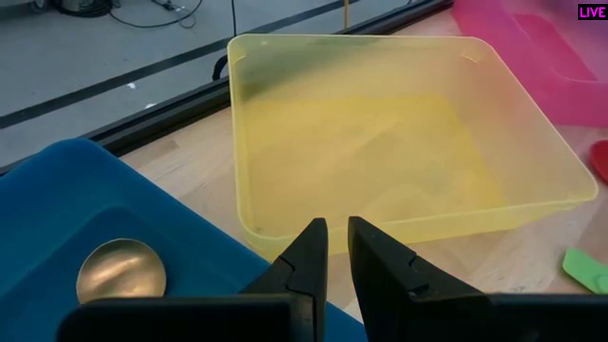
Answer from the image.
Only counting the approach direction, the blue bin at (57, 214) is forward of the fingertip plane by 8 cm.
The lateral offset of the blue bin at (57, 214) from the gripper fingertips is 18 cm to the left.
